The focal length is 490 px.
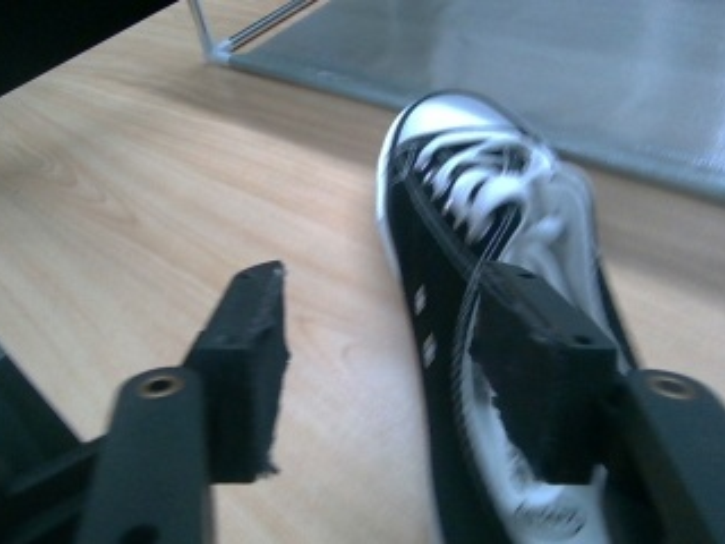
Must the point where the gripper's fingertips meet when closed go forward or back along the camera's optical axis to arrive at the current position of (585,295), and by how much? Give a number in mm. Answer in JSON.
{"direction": "forward", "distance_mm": 62}

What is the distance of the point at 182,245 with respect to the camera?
0.281 meters

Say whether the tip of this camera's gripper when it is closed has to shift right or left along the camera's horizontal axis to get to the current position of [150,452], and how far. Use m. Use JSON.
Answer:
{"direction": "left", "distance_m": 0.028}

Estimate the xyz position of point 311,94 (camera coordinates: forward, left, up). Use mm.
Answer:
(372, 39, 135)

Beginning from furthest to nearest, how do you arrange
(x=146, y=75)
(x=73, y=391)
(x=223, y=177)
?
(x=146, y=75), (x=223, y=177), (x=73, y=391)

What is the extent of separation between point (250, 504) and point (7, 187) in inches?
12.62

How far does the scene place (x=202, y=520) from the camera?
0.047 meters

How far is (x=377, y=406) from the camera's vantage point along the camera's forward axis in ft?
0.657

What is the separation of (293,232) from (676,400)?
0.228 m

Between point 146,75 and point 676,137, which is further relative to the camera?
point 146,75

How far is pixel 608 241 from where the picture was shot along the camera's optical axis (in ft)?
0.787

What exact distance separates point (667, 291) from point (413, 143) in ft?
0.421

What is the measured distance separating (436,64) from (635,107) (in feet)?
0.460

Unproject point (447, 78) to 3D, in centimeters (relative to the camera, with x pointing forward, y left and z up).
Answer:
(35.4, -6.0, 13.8)

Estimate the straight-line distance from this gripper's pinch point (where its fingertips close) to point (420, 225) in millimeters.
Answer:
91

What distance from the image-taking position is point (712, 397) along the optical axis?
0.218 feet

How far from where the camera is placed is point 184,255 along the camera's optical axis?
27.6cm

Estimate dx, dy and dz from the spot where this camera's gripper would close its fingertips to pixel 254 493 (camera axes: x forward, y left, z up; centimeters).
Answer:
(7.1, 4.4, -7.7)

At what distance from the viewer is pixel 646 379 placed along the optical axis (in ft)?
0.228

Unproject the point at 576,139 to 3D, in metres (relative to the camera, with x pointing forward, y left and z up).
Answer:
(0.283, -0.120, 0.075)

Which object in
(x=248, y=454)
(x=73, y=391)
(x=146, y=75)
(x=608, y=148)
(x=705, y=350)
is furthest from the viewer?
(x=146, y=75)

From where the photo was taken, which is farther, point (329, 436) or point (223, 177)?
point (223, 177)

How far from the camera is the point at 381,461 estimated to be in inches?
7.31

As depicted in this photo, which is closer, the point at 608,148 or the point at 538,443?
the point at 538,443

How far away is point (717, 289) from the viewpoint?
215 millimetres

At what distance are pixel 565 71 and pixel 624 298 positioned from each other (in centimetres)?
19.0

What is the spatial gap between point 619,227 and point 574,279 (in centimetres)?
8.9
